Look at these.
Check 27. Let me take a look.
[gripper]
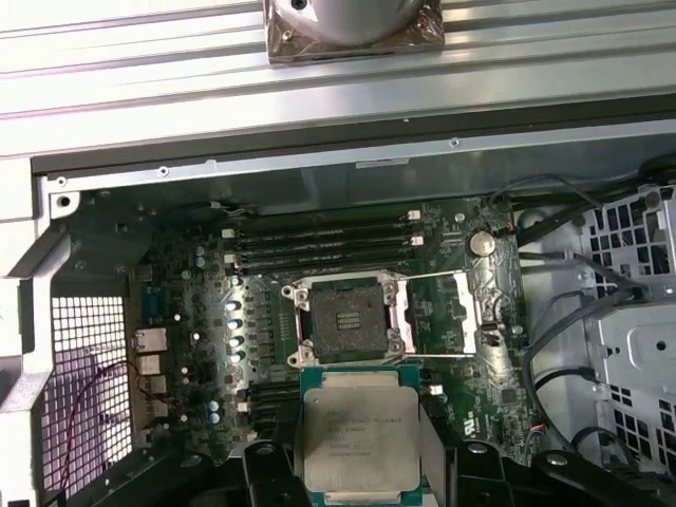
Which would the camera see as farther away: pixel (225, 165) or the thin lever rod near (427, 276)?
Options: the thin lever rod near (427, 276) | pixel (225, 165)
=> the thin lever rod near (427, 276)
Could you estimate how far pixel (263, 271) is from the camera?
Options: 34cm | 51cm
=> 34cm
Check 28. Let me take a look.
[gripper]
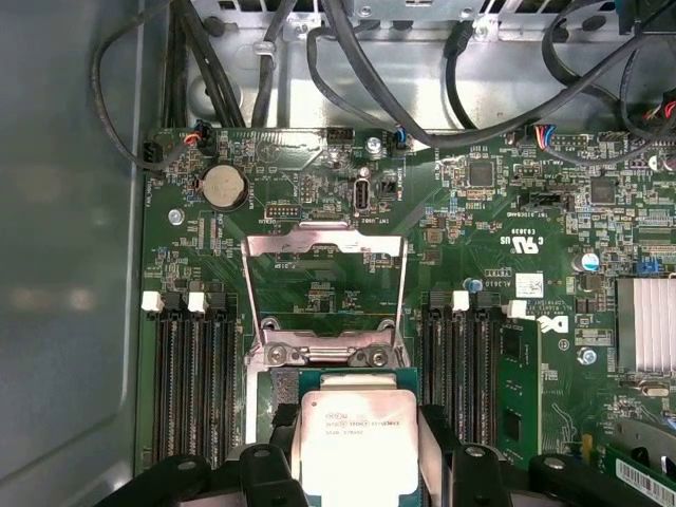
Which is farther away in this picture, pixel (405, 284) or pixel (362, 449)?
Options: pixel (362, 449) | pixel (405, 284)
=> pixel (405, 284)
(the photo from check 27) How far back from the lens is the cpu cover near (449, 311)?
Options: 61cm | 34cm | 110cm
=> 34cm
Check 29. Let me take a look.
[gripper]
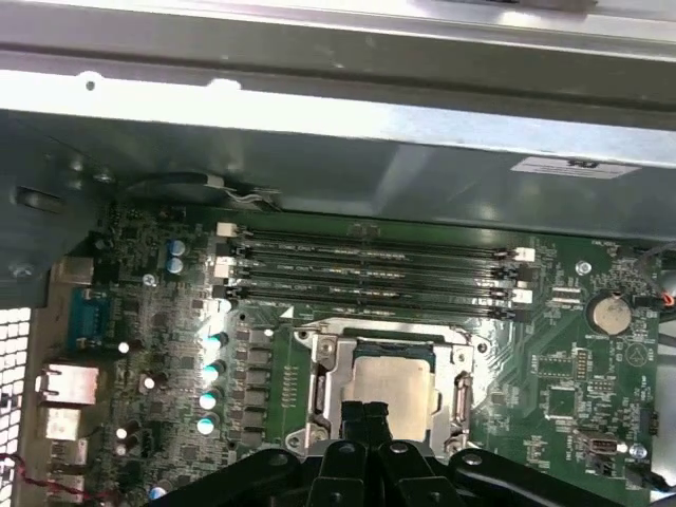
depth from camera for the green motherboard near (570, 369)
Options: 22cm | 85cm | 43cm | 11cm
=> 22cm
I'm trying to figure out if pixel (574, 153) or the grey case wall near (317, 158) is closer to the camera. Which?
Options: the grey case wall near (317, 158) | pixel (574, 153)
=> pixel (574, 153)
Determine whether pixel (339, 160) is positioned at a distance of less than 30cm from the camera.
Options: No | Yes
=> Yes
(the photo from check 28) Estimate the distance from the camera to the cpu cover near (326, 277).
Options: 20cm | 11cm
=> 20cm
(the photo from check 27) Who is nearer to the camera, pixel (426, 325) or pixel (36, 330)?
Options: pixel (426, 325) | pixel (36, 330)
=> pixel (36, 330)
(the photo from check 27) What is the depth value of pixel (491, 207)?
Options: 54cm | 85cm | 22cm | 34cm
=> 34cm
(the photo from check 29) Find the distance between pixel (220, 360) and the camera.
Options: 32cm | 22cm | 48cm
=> 22cm
